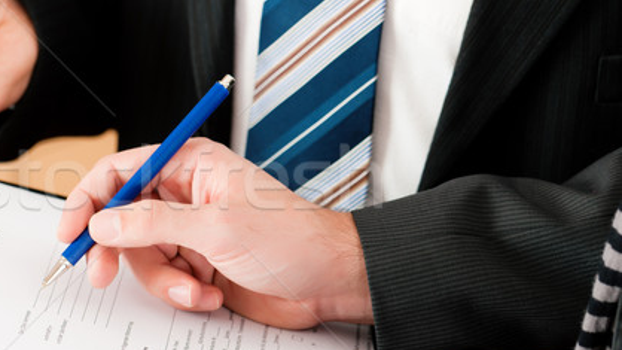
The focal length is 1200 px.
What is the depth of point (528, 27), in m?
0.62
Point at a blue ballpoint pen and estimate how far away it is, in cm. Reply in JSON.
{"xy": [148, 170], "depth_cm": 58.9}
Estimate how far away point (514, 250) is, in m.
0.58
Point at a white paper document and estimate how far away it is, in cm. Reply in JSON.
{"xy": [131, 322], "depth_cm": 57.6}
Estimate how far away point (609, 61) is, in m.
0.62
